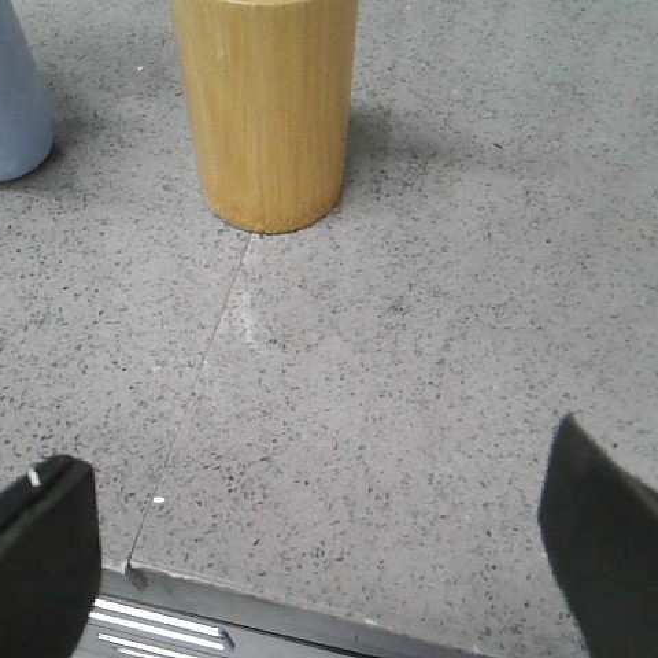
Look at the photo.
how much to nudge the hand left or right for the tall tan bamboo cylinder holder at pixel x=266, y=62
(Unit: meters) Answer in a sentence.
Measured sideways from the fingers, the position of the tall tan bamboo cylinder holder is 0.019 m left.

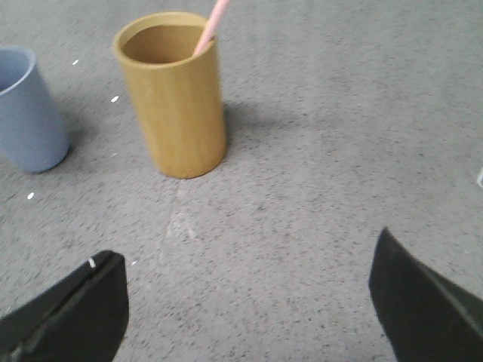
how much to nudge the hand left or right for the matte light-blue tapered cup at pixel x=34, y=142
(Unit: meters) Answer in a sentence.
Measured sideways from the fingers, the position of the matte light-blue tapered cup is 0.200 m left.

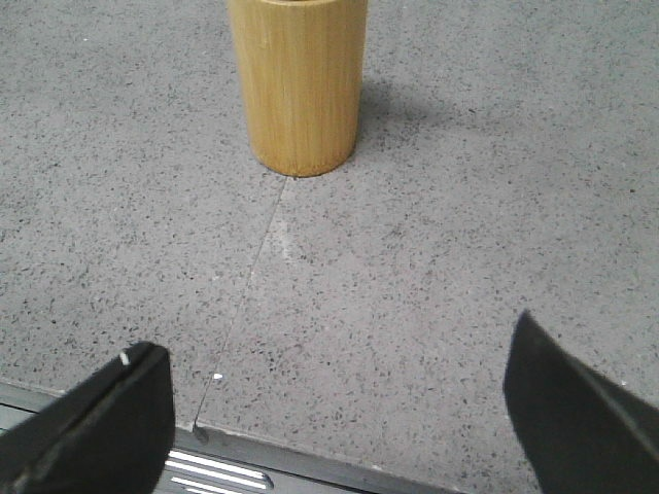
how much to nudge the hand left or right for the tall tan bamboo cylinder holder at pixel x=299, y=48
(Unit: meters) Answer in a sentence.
Measured sideways from the fingers, the position of the tall tan bamboo cylinder holder is 0.019 m left.

